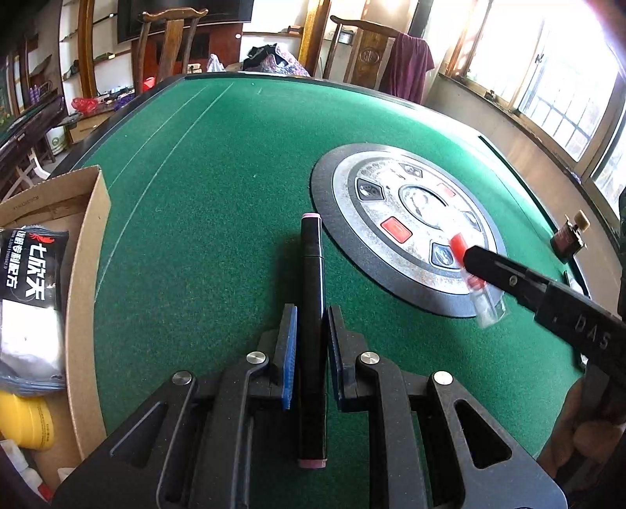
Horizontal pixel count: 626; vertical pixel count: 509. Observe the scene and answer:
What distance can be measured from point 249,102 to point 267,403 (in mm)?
375

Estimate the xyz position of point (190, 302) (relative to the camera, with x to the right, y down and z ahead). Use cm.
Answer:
(-6.7, 2.6, 12.2)

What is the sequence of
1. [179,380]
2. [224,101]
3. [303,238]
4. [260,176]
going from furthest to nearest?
[224,101]
[260,176]
[303,238]
[179,380]

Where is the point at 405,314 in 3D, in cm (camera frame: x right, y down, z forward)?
(6.1, 3.7, 14.1)

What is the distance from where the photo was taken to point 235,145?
0.729ft

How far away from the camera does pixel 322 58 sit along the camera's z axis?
147.1cm

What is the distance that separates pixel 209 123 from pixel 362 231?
231 millimetres

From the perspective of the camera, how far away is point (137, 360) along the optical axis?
95mm

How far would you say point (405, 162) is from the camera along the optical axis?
260 mm

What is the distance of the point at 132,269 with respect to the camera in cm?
12.4

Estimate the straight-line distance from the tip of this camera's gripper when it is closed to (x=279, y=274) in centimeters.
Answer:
3.2

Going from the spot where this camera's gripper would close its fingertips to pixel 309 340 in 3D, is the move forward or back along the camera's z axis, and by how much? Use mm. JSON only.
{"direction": "back", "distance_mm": 22}

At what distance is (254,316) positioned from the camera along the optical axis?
12.5 cm

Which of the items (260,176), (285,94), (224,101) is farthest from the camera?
(285,94)

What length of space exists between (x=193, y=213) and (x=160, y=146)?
0.422ft

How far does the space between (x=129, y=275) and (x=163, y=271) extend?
0.03 metres

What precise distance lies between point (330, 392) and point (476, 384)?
0.341ft

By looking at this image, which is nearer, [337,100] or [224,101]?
[224,101]

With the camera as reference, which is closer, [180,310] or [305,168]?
[180,310]

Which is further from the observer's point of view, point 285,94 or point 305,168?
point 285,94

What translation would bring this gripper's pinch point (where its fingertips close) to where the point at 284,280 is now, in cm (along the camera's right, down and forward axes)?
(-1.5, -2.0, 1.1)

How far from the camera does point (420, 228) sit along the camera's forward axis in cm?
19.0

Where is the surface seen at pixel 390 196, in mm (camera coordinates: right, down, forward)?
(74, -54, 209)

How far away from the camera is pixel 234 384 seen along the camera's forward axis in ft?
0.21

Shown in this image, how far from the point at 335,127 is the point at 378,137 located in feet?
0.20

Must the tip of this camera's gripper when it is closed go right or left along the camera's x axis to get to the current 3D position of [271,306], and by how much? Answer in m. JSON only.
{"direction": "left", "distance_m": 0.021}

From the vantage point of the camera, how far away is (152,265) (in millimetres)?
129
